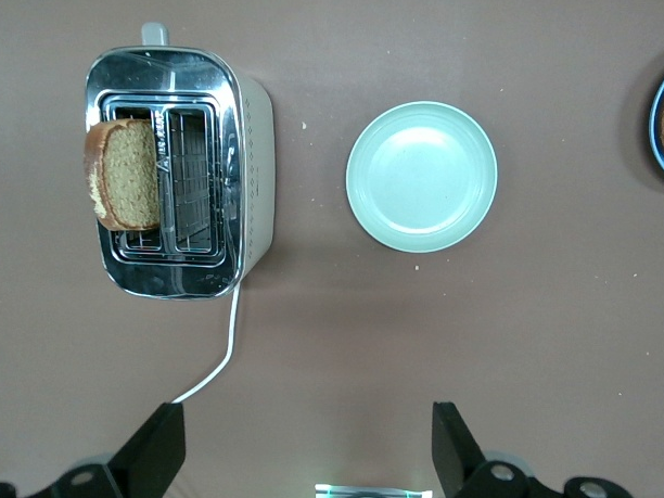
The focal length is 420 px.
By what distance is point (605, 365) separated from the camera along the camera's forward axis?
0.628 meters

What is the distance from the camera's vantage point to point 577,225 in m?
0.582

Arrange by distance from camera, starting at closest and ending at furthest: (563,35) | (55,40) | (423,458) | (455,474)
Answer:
(455,474)
(563,35)
(55,40)
(423,458)

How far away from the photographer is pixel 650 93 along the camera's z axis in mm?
538

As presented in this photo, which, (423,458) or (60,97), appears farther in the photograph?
(423,458)

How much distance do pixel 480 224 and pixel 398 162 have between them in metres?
0.145

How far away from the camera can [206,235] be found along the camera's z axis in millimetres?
445

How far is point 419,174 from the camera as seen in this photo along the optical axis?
571 millimetres

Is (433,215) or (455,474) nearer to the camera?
(455,474)

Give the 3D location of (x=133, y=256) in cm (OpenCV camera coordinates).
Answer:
(-20.3, 0.8, 43.2)

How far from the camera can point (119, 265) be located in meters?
0.435

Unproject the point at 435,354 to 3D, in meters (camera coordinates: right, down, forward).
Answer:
(0.159, 0.161, 0.639)

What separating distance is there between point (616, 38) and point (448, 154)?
25.0cm

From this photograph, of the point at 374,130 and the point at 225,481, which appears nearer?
the point at 374,130

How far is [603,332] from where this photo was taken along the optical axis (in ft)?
2.023

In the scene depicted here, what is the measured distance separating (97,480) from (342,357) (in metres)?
0.561

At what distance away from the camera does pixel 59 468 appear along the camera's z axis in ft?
2.388

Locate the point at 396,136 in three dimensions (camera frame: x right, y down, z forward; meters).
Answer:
(0.086, -0.150, 0.558)

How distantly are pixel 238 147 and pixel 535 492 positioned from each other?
1.212 ft

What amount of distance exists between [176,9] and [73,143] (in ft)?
0.771

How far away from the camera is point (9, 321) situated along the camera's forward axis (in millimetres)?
664

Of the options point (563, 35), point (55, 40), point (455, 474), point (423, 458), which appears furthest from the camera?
point (423, 458)

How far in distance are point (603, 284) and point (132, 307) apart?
0.703 m
